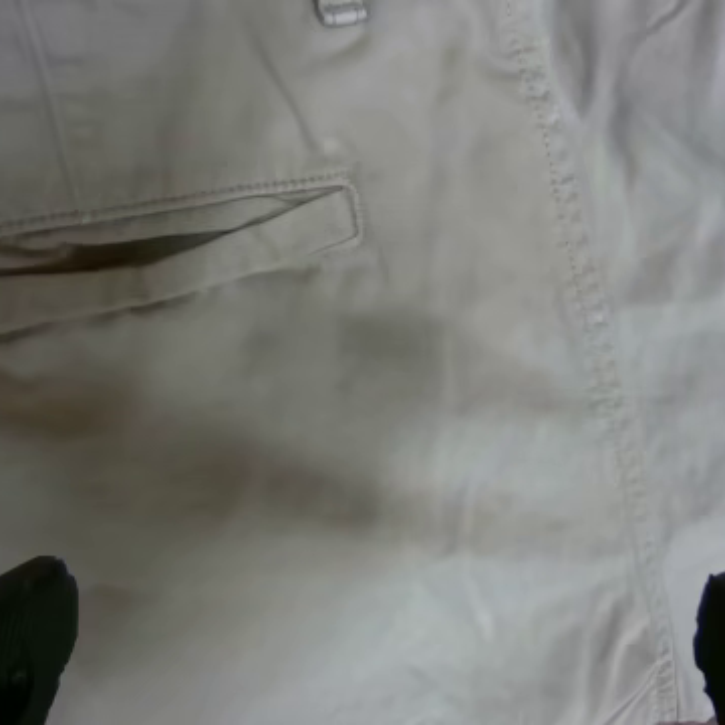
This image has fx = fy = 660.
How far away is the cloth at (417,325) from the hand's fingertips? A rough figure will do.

around 13 centimetres

